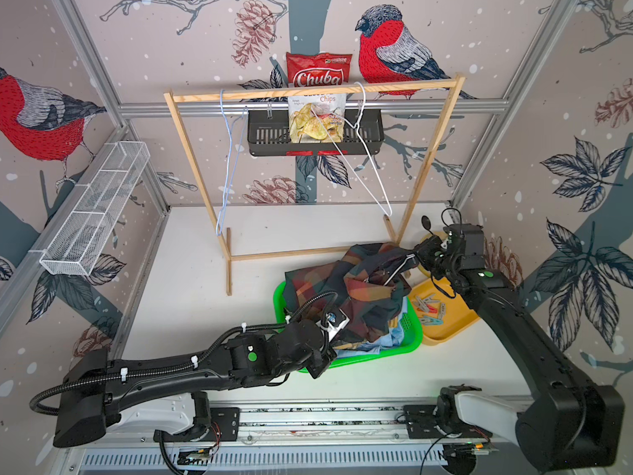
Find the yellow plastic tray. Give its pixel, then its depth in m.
(441, 316), 0.924 m
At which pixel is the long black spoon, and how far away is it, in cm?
(425, 221), 107.3 cm
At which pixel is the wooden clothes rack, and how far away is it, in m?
(392, 244), 0.966 m
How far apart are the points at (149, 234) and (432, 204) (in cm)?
113.0
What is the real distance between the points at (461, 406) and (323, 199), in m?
0.839
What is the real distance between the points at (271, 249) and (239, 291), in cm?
18.6
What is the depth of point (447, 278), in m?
0.614
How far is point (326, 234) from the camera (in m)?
1.147
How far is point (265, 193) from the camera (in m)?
1.255
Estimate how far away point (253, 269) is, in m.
1.053
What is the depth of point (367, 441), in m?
0.734
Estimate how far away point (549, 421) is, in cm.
39.8
